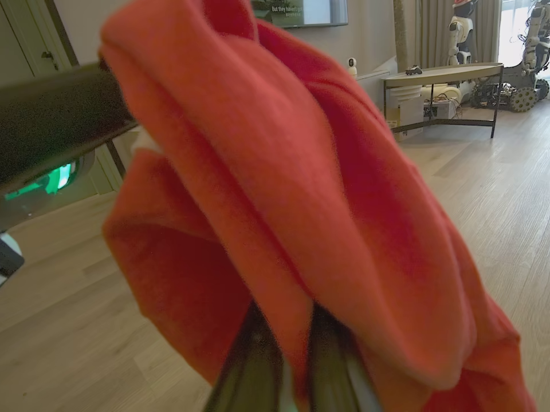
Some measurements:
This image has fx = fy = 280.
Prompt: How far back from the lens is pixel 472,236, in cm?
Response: 96.7

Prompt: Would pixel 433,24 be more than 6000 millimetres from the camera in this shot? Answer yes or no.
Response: no

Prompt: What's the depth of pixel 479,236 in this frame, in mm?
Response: 962

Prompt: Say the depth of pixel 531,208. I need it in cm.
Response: 104.7

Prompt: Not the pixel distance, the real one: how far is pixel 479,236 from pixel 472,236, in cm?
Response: 2.1

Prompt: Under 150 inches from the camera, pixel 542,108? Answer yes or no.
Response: yes

